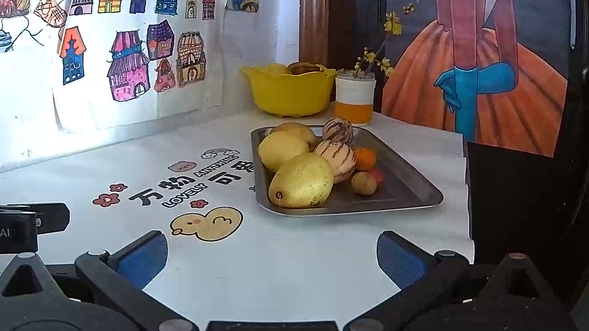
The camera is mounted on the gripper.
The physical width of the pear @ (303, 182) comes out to 6.0 cm.
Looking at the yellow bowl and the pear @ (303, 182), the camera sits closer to the pear.
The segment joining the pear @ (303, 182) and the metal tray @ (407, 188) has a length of 15.1 cm.
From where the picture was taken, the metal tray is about 36.7 cm away.
